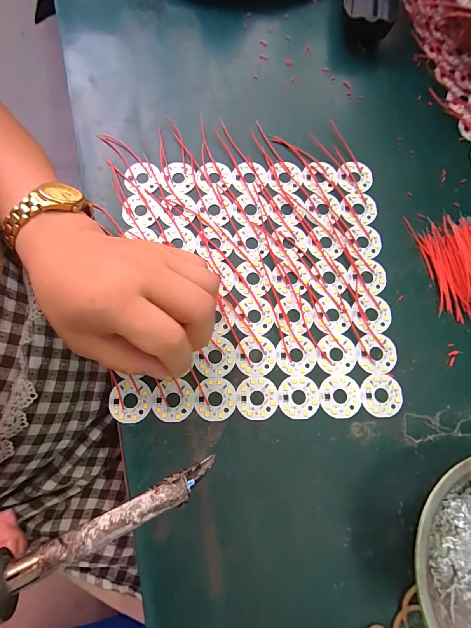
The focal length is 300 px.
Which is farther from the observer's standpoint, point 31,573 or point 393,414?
point 393,414

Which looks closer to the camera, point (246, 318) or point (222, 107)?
point (246, 318)

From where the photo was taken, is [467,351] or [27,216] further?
[467,351]

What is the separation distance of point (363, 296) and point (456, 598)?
205mm

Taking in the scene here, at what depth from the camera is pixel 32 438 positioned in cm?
26.9

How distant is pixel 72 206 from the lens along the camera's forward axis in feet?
0.671

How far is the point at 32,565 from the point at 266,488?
13.6cm

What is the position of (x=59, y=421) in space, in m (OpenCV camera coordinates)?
(-0.167, 0.102, 0.283)

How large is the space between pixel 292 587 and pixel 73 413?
23.7cm

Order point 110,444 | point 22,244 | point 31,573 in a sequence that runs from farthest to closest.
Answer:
point 110,444
point 22,244
point 31,573

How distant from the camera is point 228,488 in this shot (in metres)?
0.209

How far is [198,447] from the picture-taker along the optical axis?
213mm

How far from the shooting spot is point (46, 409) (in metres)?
0.272

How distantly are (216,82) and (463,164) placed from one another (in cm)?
23.8

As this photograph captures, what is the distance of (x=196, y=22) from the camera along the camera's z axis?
29.8 centimetres

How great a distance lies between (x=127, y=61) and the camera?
29.0 cm

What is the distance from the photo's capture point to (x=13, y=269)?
27.9cm

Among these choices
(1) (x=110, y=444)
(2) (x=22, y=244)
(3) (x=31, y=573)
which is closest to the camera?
(3) (x=31, y=573)

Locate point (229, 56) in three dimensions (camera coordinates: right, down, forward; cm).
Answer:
(-0.6, -24.8, 28.8)

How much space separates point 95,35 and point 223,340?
0.329 meters

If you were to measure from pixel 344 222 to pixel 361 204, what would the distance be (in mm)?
24

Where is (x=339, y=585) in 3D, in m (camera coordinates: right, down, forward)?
(0.068, 0.178, 0.196)

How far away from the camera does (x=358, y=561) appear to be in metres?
0.199
